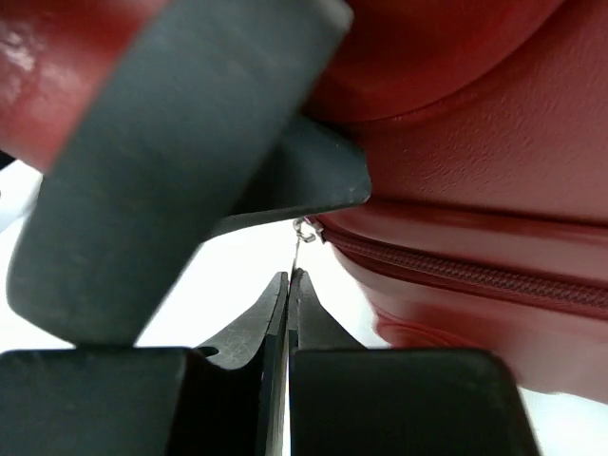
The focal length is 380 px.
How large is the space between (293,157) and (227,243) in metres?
0.254

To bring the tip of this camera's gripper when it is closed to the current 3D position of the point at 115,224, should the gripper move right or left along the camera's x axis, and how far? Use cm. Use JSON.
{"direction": "left", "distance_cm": 1.8}

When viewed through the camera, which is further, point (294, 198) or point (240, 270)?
point (240, 270)

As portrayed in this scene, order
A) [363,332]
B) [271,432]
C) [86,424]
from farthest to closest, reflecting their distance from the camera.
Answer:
1. [363,332]
2. [271,432]
3. [86,424]

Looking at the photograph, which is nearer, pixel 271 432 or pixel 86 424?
pixel 86 424

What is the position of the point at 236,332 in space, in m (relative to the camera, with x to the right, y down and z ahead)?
(-0.016, 0.023, 0.086)

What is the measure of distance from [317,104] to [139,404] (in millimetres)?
74

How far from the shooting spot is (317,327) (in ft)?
0.290

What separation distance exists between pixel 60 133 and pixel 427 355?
53 millimetres

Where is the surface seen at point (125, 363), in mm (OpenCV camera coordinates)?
(-16, 12, 33)

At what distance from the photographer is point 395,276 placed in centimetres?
13.6

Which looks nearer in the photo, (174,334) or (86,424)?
(86,424)

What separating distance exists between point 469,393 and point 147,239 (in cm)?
3.8

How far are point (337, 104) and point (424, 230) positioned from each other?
0.045 meters

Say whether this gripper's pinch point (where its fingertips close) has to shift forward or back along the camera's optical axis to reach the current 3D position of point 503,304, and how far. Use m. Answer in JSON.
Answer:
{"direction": "back", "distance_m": 0.028}

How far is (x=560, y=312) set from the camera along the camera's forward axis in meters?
0.110

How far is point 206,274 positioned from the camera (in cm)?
30.6

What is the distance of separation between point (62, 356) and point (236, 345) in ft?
0.152

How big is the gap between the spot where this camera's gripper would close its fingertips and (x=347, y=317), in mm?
105

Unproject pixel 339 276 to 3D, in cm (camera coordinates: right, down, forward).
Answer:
(2.3, 3.2, 26.2)

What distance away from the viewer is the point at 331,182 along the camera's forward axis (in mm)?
80

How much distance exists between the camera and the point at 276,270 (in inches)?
11.23

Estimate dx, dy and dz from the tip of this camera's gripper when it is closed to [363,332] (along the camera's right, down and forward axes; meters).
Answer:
(0.041, 0.044, 0.083)

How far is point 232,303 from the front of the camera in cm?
28.0

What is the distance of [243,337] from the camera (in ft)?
0.270

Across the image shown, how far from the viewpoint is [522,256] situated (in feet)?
0.326

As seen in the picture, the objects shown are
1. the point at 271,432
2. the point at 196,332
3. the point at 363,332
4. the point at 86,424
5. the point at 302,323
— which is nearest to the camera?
the point at 86,424
